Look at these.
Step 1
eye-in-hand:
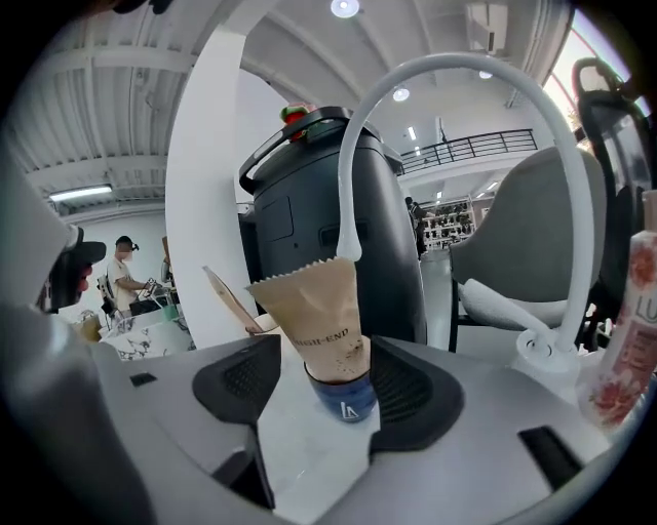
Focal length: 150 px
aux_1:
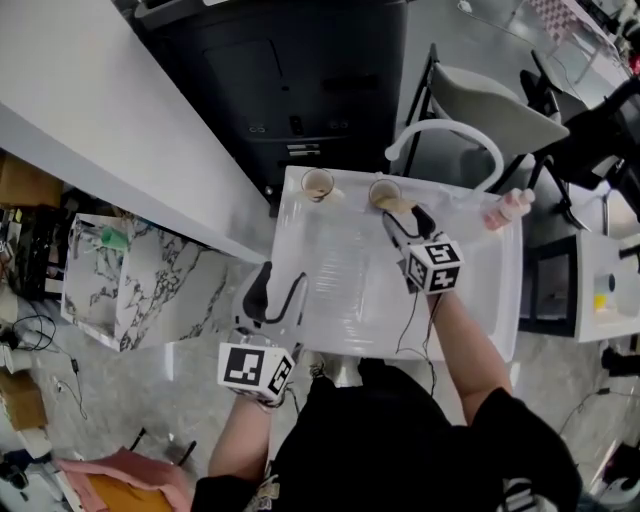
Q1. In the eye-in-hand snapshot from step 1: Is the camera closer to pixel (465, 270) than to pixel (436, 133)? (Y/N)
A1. Y

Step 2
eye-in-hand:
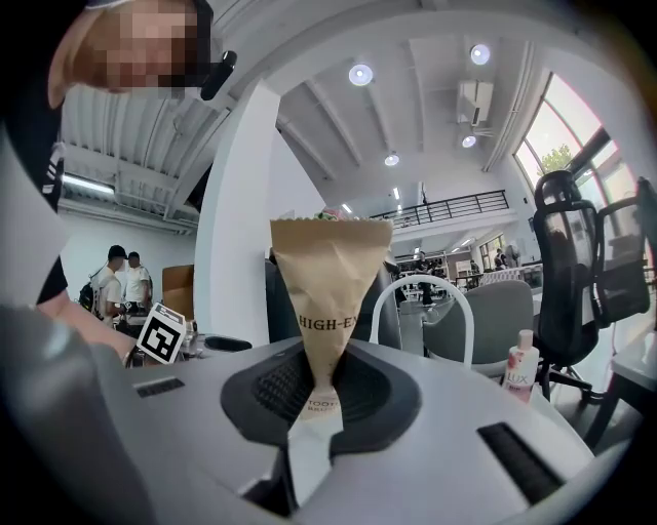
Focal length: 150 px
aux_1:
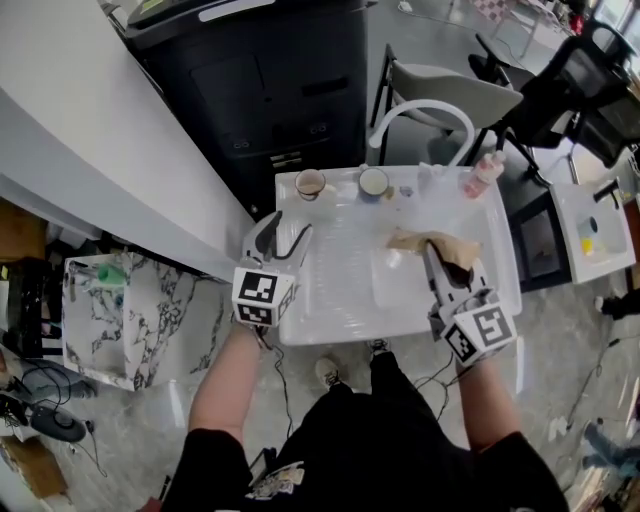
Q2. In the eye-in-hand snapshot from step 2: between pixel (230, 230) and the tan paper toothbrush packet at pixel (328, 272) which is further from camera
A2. Pixel (230, 230), it's more distant.

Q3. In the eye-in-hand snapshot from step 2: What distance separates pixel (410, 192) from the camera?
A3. Around 526 centimeters.

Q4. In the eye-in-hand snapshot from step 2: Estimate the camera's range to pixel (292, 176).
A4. The camera is 249 centimeters from pixel (292, 176).

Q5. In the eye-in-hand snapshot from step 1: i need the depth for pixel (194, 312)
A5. That's 37 centimeters.

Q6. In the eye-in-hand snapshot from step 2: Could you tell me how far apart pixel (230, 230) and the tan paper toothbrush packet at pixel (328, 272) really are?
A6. It comes to 61 centimeters.

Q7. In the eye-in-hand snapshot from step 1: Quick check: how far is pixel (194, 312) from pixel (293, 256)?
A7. Roughly 35 centimeters in a straight line.

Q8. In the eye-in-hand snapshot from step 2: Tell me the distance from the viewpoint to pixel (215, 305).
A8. About 44 centimeters.

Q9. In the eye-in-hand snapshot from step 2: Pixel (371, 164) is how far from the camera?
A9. Pixel (371, 164) sits about 542 centimeters away.

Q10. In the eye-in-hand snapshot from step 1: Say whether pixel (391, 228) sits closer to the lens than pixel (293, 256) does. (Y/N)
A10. Y

